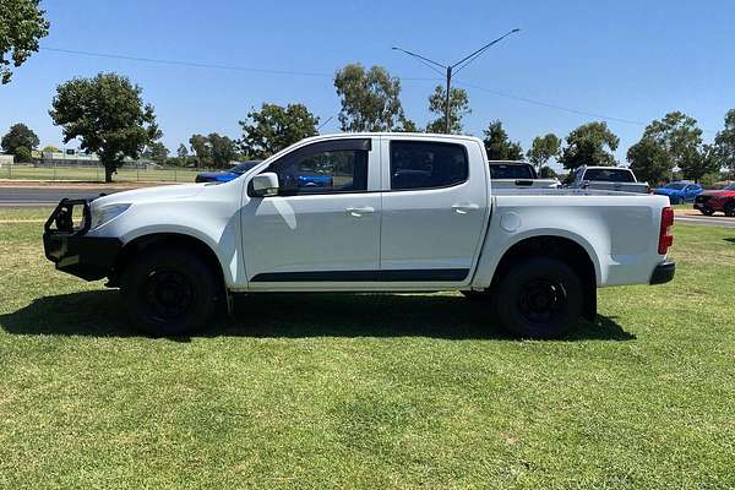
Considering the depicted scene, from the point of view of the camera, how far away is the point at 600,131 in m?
65.2

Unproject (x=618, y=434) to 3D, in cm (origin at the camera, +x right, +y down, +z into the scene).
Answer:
(151, 114, 390)

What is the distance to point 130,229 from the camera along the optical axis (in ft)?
18.3

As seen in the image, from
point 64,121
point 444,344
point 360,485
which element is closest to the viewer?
point 360,485

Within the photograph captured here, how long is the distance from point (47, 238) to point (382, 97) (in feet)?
238

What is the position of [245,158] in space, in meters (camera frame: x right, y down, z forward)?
(-10.84, -7.68, 57.44)

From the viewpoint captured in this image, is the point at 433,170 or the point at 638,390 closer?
the point at 638,390

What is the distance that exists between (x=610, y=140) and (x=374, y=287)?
68.8 meters

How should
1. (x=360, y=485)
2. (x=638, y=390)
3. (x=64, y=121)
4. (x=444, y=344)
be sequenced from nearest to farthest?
(x=360, y=485) < (x=638, y=390) < (x=444, y=344) < (x=64, y=121)

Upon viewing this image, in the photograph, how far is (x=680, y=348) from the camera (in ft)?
18.9

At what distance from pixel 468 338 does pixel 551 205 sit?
56.1 inches

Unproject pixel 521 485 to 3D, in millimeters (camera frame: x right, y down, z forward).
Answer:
(781, 1223, 3283)

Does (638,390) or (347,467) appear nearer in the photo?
(347,467)

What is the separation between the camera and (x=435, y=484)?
3.27 m

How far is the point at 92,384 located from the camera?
4.47 m

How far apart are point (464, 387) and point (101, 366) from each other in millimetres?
2698

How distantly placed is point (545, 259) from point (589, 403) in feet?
5.99

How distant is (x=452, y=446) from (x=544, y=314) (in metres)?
2.65

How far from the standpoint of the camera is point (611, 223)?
5.89 meters

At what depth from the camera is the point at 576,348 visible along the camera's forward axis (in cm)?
569

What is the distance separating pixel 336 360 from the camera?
16.9ft

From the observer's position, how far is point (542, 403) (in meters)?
4.35

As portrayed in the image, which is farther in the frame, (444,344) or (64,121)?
(64,121)
